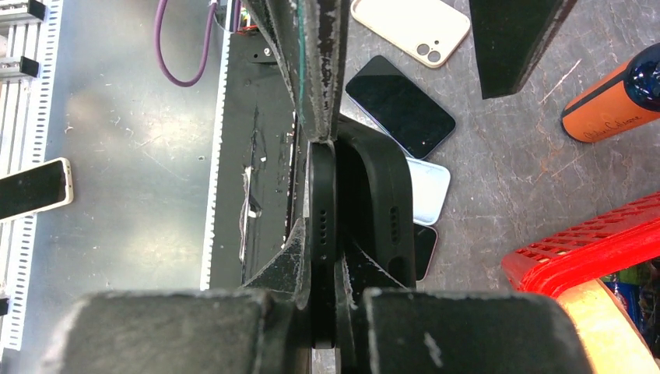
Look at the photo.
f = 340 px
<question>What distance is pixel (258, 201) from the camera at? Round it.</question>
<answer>Its depth is about 48 centimetres.</answer>
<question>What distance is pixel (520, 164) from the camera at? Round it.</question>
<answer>Its depth is about 40 centimetres.</answer>
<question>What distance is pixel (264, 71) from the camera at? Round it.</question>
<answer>Its depth is about 49 centimetres.</answer>
